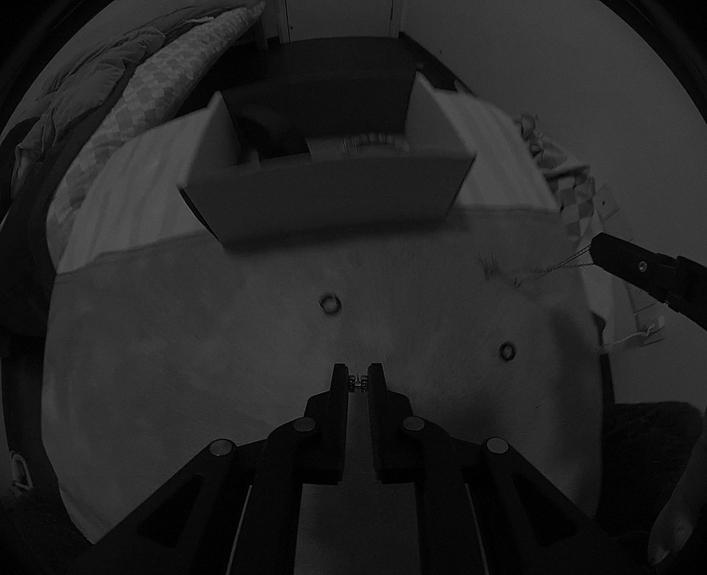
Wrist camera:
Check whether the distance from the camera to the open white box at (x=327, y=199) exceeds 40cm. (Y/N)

N

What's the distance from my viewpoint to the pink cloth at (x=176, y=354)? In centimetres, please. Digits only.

16

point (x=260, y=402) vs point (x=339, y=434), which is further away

point (x=260, y=402)

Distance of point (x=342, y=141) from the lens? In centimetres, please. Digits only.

22

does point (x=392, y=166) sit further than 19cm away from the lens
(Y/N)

N

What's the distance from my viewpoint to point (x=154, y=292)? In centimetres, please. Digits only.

17

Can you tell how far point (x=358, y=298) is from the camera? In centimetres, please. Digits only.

18

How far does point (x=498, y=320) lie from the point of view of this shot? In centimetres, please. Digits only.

17

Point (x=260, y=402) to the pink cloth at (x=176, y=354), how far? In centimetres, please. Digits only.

7

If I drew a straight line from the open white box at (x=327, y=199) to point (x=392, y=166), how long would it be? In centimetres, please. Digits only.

5

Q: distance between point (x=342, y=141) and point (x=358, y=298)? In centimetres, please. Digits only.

16

